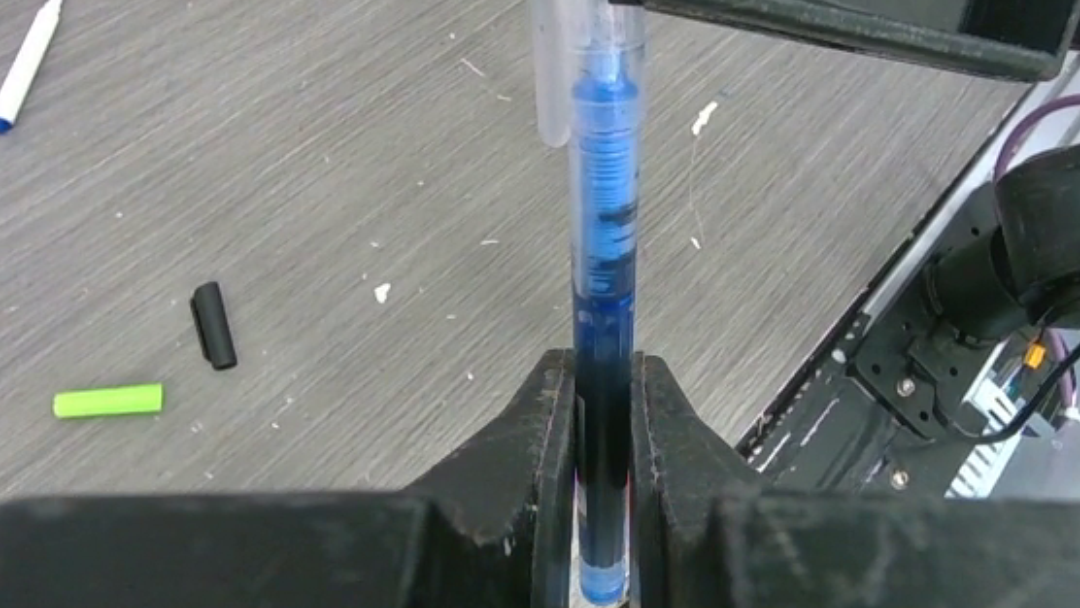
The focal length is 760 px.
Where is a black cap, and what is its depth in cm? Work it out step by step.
Position in the image: (212, 327)
Opposite edges: (202, 283), (223, 370)
Apparent span = sqrt((223 - 202)**2 + (370 - 283)**2) = 89 px
Actual span ~ 4.3 cm
Depth = focal length * actual span / apparent span = 760 * 4.3 / 89 = 36.7 cm
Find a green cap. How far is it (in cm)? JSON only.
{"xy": [107, 399], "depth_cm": 33.0}
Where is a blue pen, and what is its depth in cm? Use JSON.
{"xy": [605, 263], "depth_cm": 11.0}
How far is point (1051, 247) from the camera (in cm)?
37.9
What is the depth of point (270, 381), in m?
0.36
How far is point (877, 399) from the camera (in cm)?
45.6
